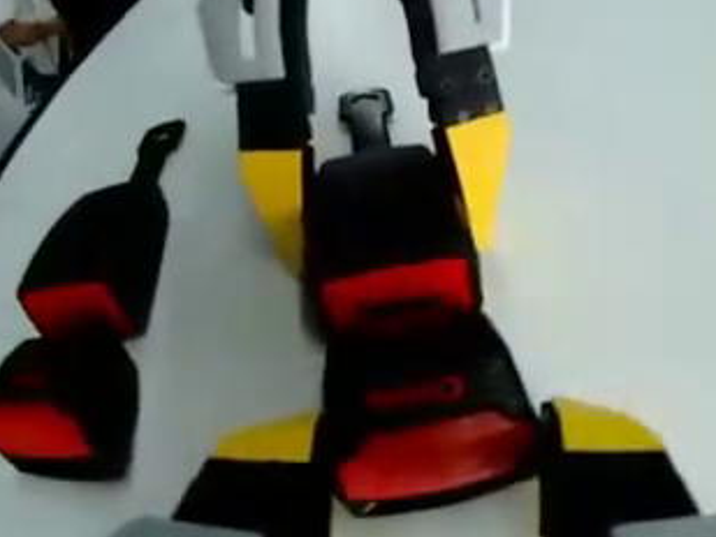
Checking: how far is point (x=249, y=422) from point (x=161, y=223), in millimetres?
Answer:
Around 97 millimetres.
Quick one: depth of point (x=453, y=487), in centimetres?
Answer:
Its depth is about 10 centimetres.
